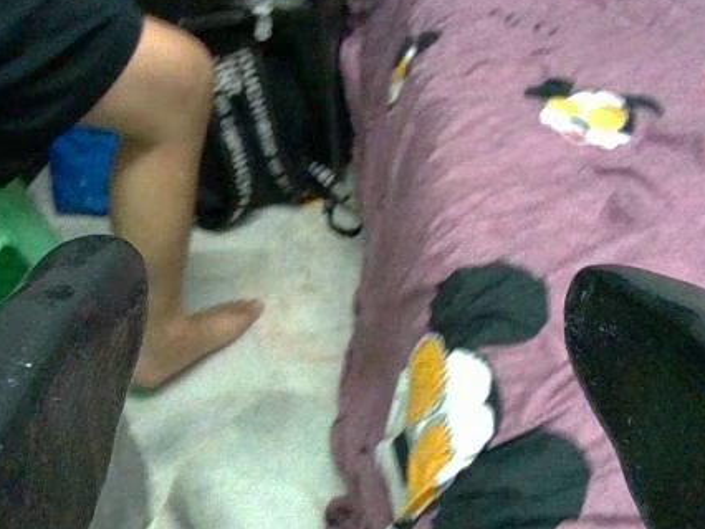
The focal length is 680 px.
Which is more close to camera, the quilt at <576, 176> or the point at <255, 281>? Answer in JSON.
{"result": "quilt at <576, 176>"}

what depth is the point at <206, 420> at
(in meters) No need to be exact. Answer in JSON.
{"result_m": 0.95}

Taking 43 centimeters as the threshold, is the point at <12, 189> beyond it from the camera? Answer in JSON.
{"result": true}

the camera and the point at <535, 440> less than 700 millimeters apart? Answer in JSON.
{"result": true}

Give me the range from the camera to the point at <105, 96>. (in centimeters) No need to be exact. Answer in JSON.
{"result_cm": 71}

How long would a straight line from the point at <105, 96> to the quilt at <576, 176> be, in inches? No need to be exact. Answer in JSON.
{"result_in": 19}

